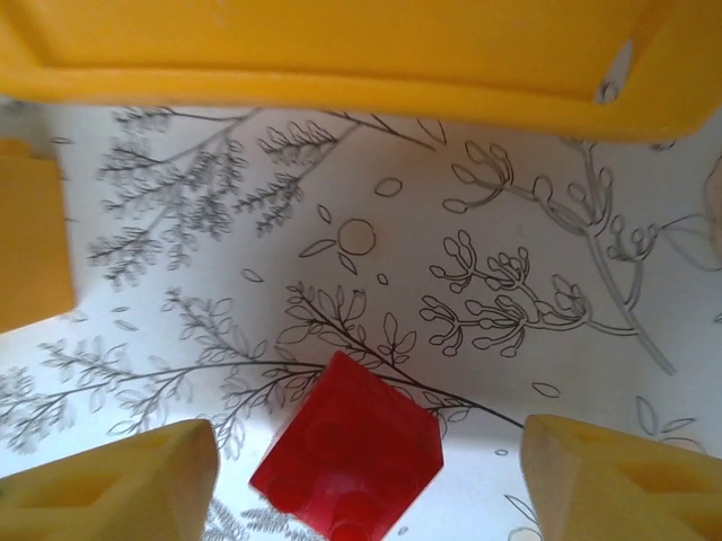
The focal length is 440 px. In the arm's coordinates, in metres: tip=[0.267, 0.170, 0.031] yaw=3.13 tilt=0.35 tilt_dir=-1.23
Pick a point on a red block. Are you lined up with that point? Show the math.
Red block: pixel (348, 451)
Going straight down, the gripper lands at: (369, 437)
Error right in the image ≈ -0.004 m
Error up in the image ≈ -0.002 m
Image right, in the arm's axes = (cos(yaw), sin(yaw)) = (cos(3.13), sin(3.13)) = (-1.000, 0.012)
Image up, in the arm's axes = (-sin(yaw), cos(yaw)) = (-0.012, -1.000)
Move = error right × image right + error up × image up = -0.004 × (-1.000, 0.012) + (-0.002) × (-0.012, -1.000) = (0.004, 0.002) m
Goal = tip + move = (0.267, 0.170) + (0.004, 0.002) = (0.271, 0.172) m
Distance to move = √(0.004² + 0.002²) = 0.004 m
Lined up (within 0.02 m)? 0.004 < 0.02, so yes
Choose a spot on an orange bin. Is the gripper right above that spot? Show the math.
Orange bin: pixel (339, 55)
Going straight down, the gripper lands at: (369, 437)
Error right in the image ≈ -0.001 m
Error up in the image ≈ 0.070 m
Image right, in the arm's axes = (cos(yaw), sin(yaw)) = (cos(3.13), sin(3.13)) = (-1.000, 0.012)
Image up, in the arm's axes = (-sin(yaw), cos(yaw)) = (-0.012, -1.000)
Move = error right × image right + error up × image up = -0.001 × (-1.000, 0.012) + 0.070 × (-0.012, -1.000) = (0.000, -0.070) m
Goal = tip + move = (0.267, 0.170) + (0.000, -0.070) = (0.267, 0.100) m
Distance to move = √(0.000² + (-0.070)²) = 0.070 m
Lined up (within 0.02 m)? 0.070 ≥ 0.02, so no
